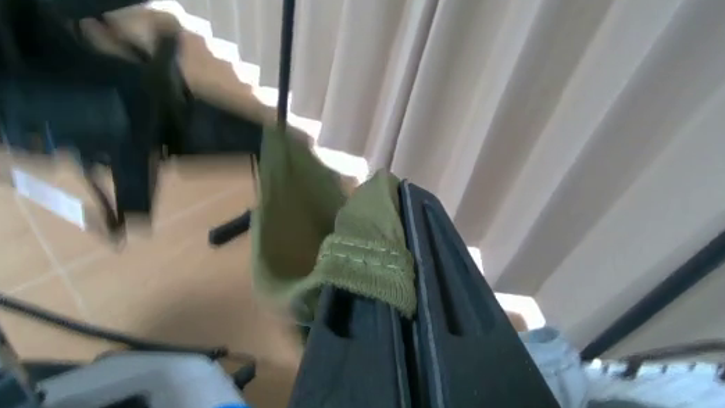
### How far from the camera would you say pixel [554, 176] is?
87.0 cm

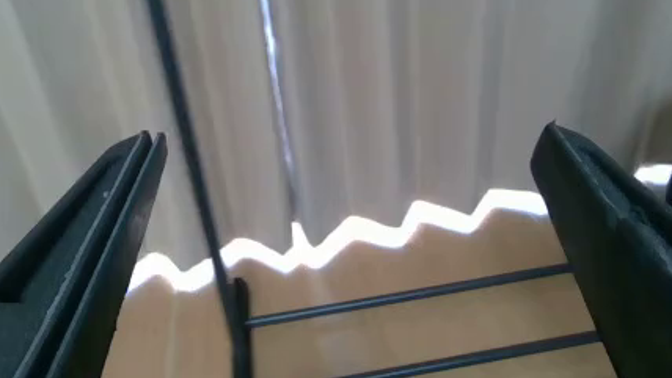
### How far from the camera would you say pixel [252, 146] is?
97.2 cm

